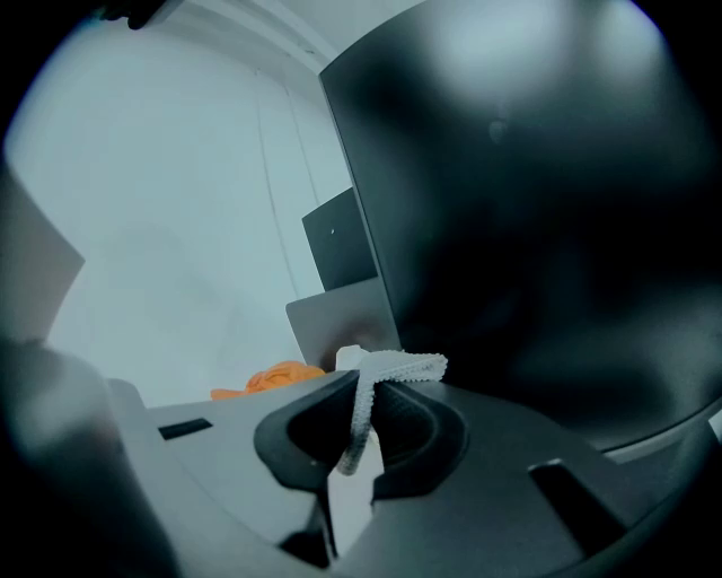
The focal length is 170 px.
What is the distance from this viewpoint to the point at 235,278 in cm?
50.4

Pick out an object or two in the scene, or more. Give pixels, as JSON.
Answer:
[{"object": "monitor", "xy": [530, 215]}, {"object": "cloth", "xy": [397, 364]}]

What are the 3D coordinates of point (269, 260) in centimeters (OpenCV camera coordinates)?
(-38.2, -11.2, 62.8)

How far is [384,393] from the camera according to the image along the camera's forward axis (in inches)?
3.13

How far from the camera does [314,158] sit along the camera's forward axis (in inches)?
39.54

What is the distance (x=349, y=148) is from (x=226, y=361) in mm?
618

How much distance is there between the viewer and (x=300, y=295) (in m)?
0.721

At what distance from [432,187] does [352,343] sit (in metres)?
0.263

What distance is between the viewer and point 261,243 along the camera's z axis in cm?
61.1

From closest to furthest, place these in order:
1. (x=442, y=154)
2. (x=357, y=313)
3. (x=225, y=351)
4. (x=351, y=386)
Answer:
(x=442, y=154)
(x=351, y=386)
(x=357, y=313)
(x=225, y=351)

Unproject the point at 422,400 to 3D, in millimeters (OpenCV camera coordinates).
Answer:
(25, 49, 64)

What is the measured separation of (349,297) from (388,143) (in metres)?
0.217

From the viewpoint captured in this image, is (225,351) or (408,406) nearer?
(408,406)

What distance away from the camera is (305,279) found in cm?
76.2

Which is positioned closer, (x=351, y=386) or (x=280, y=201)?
(x=351, y=386)

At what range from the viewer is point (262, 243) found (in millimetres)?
616

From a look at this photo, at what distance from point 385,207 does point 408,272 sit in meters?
0.035

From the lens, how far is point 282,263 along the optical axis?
678 mm
